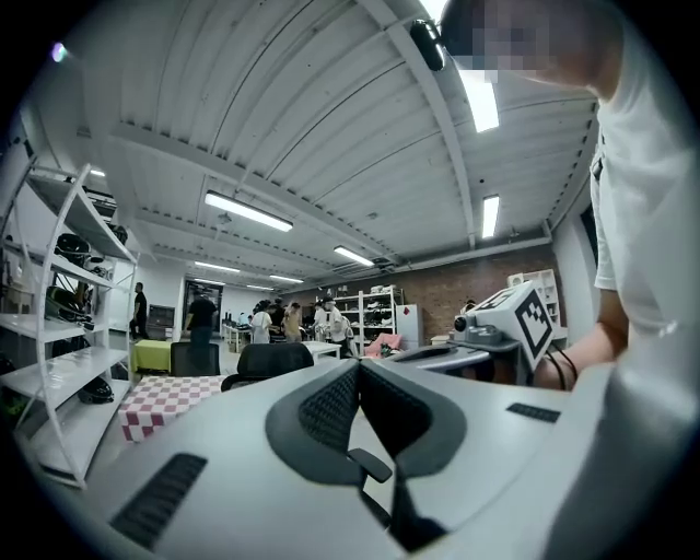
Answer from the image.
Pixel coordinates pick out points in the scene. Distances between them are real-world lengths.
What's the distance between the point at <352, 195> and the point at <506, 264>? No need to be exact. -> 3.71 m or so.
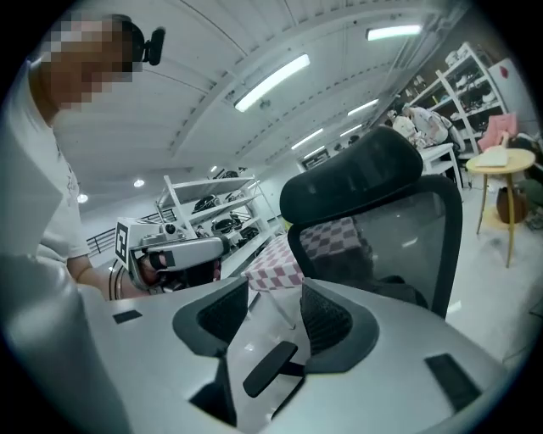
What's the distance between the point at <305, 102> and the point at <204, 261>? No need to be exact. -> 3.81 m or so.
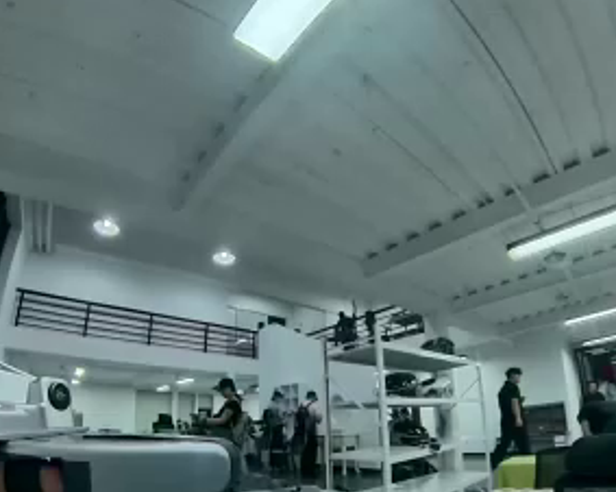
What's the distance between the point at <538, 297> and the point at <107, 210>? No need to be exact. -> 5.57 m or so.
